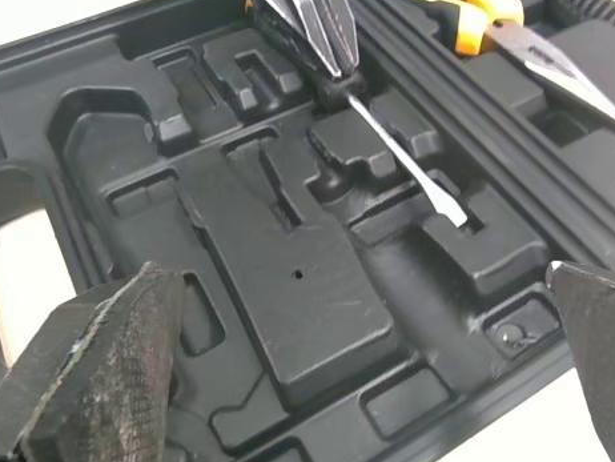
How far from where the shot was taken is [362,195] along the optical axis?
0.630ft

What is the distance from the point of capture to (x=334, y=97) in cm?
21.3

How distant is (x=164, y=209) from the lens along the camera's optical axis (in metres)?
0.193

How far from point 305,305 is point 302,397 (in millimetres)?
28

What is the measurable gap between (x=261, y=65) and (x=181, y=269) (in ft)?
0.331

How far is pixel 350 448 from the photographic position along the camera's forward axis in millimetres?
143

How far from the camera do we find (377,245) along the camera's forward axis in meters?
0.181

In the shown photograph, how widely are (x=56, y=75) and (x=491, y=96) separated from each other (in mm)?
180

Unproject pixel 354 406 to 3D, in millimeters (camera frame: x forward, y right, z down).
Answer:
(150, 14, 51)

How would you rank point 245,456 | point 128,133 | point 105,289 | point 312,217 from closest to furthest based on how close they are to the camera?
point 105,289 → point 245,456 → point 312,217 → point 128,133

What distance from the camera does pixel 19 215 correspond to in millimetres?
201

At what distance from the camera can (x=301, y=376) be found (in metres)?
0.147

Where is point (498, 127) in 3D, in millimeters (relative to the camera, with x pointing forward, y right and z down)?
(191, 71, -39)

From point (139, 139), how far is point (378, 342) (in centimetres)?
13.1

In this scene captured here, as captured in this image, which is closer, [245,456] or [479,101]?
[245,456]

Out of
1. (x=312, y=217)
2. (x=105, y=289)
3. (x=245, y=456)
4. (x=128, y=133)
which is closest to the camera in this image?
(x=105, y=289)

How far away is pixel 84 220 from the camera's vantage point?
18.2 cm

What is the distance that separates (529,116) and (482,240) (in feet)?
0.217

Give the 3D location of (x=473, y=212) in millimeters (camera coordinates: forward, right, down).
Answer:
(176, 57, -6)

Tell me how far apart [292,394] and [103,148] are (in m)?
0.131

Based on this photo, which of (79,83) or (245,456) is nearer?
(245,456)

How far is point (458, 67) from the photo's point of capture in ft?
0.674

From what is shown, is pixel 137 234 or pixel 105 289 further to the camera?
pixel 137 234
